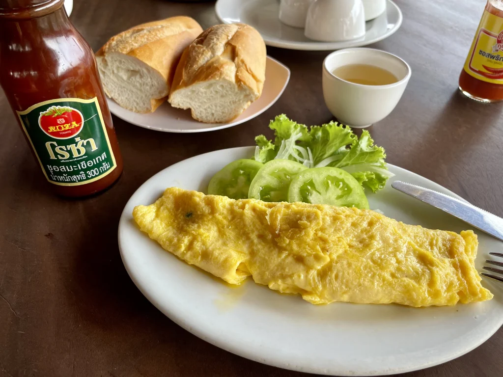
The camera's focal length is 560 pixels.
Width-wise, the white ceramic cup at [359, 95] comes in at 0.073 m.
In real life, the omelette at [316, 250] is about 0.218 m long.
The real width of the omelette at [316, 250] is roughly 0.060 m.
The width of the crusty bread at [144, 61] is 0.062 m.
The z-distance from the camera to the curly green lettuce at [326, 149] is 0.418 m.
